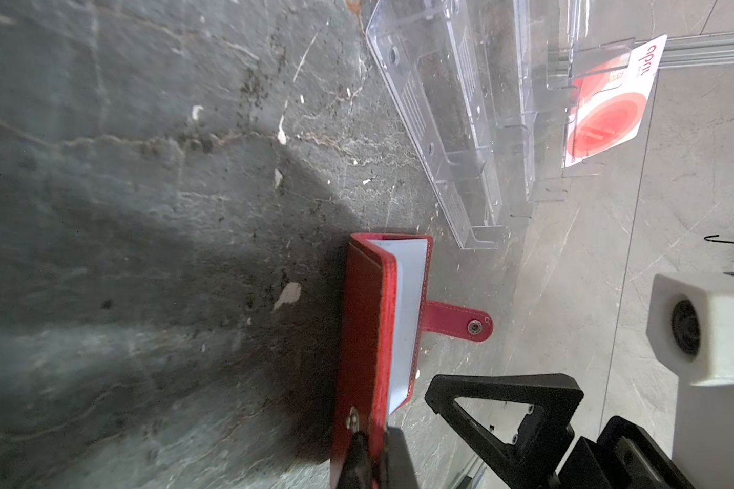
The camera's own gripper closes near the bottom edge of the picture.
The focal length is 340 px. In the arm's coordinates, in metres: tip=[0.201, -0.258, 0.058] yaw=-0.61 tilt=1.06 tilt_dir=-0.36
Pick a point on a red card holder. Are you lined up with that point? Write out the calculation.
Red card holder: pixel (370, 264)
Spot straight below the gripper: (255, 404)
Error right in the picture ≈ 0.030 m
Error up in the picture ≈ 0.042 m
Picture right, in the arm's axes = (cos(yaw), sin(yaw)) = (cos(-0.61), sin(-0.61)) = (0.820, -0.573)
Picture up, in the arm's axes = (-sin(yaw), cos(yaw)) = (0.573, 0.820)
Move = error right × picture right + error up × picture up = 0.030 × (0.820, -0.573) + 0.042 × (0.573, 0.820) = (0.049, 0.017) m
New position = tip + move = (0.201, -0.258) + (0.049, 0.017) = (0.250, -0.241) m
Distance to move = √(0.049² + 0.017²) = 0.052 m
Lined up (within 0.02 m)? 0.052 ≥ 0.02, so no
